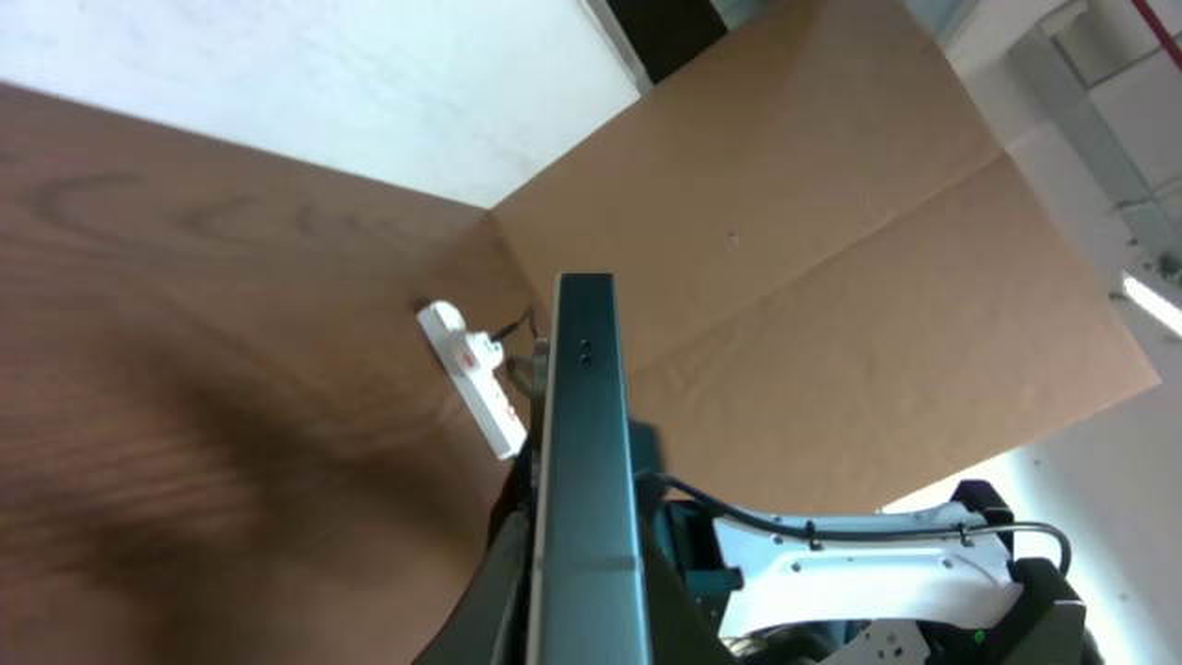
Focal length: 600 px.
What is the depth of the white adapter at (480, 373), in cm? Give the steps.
Real size ~ 5.8 cm
Opposite edges: (458, 387), (500, 363)
Size in the image = sqrt((500 - 458)**2 + (387 - 363)**2) = 48 px
Depth = focal length * real size / size in the image = 600 * 5.8 / 48 = 72.5 cm
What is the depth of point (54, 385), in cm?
34.5
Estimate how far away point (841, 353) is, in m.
1.012
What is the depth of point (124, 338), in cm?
39.7
